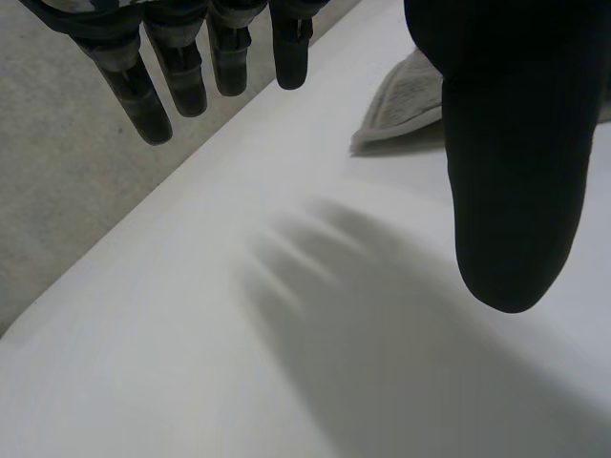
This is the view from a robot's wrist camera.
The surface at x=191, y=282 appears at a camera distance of 321 mm.
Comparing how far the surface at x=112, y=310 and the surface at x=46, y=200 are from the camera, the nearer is the surface at x=112, y=310.
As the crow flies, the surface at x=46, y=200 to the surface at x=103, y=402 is 420 mm.
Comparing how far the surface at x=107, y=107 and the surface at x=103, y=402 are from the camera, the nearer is the surface at x=103, y=402.
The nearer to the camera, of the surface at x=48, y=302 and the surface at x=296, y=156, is the surface at x=296, y=156.
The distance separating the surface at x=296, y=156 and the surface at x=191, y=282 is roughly 172 mm.
